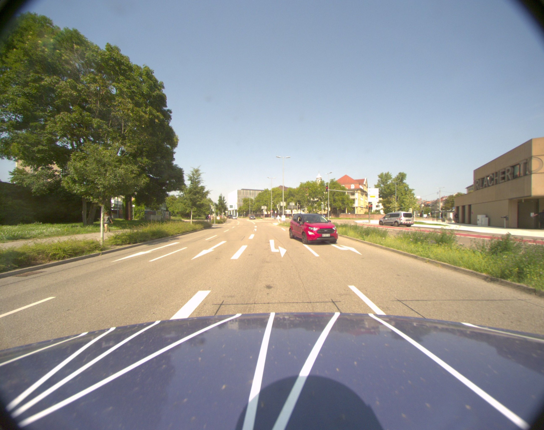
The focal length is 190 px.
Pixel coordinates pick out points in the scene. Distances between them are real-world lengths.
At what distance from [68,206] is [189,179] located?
57.7 ft

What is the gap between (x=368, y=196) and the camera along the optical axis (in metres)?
32.9

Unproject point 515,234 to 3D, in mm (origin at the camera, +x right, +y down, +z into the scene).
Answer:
(18438, 1351, 14529)

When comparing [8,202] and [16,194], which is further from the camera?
[16,194]

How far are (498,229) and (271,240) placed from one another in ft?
71.3

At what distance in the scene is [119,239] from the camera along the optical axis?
1031 cm

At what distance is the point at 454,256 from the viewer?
18.8 ft

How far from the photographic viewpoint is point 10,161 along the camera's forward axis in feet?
62.7

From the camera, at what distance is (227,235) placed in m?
15.9

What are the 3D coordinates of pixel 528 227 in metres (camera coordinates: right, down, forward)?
(23.54, 0.98, 17.60)

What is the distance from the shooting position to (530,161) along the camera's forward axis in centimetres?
1564

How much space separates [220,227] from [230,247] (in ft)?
54.3

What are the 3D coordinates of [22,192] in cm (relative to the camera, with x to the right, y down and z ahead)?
(-2787, -274, 2125)

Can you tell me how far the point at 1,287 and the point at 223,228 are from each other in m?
19.9

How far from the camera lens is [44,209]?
71.8 ft

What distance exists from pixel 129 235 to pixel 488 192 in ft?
117

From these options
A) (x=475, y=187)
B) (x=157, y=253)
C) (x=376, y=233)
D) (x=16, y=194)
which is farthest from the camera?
(x=475, y=187)

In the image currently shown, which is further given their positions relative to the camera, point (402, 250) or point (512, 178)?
point (512, 178)

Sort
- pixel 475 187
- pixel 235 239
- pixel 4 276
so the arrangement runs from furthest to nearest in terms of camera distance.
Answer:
pixel 475 187 > pixel 235 239 > pixel 4 276

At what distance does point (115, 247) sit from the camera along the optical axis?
10.2 meters

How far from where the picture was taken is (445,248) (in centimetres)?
677

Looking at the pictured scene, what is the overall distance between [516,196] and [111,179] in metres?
31.1
